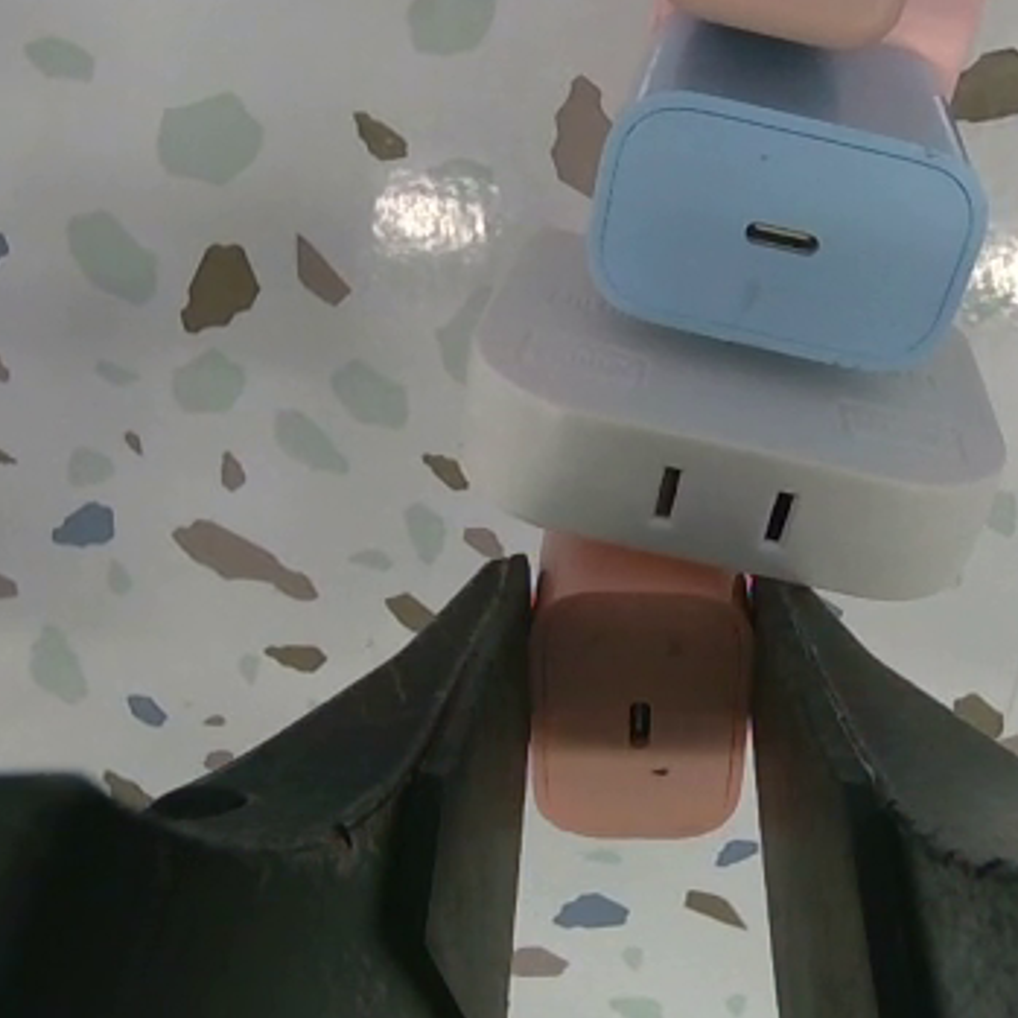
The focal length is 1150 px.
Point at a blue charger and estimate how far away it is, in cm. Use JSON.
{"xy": [789, 188], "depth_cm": 12.3}
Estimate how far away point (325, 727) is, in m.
0.089
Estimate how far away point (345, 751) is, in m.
0.081
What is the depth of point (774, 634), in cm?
12.3
